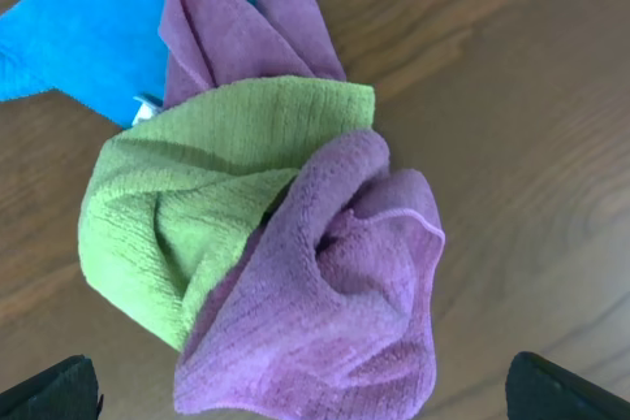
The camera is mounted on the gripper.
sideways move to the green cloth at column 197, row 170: left 5.9cm
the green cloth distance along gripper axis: 17.0cm
